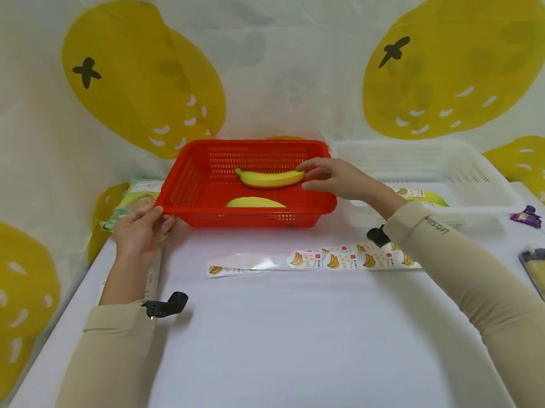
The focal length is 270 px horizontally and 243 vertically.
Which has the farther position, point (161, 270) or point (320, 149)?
point (320, 149)

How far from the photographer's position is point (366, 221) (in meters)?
0.569

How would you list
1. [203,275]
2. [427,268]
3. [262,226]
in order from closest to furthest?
[427,268] → [203,275] → [262,226]

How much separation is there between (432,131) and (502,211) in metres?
0.257

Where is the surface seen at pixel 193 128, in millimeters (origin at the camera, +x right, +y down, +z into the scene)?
(-189, -202, 649)

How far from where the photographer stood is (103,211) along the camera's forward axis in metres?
0.632

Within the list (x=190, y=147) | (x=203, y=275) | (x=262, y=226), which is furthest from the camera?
(x=190, y=147)

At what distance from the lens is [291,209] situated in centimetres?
59.1

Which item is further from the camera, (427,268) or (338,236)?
(338,236)

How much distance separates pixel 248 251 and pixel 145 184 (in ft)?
1.060

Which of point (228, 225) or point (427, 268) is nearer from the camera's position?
point (427, 268)

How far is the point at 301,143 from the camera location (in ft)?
2.112

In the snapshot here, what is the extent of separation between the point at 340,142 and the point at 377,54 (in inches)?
8.55

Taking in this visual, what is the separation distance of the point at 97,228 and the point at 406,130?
0.738 m

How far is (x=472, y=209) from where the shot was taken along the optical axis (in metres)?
0.572

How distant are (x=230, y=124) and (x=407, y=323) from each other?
57.6 cm

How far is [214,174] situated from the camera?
28.38 inches

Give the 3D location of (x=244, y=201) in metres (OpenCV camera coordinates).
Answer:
(-0.063, -0.007, 0.605)

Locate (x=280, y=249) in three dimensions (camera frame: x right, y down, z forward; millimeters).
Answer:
(17, 103, 543)

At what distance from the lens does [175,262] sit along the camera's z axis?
545 millimetres

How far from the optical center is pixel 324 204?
0.599 m

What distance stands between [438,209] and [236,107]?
51.3 cm

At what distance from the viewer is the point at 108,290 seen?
1.288ft
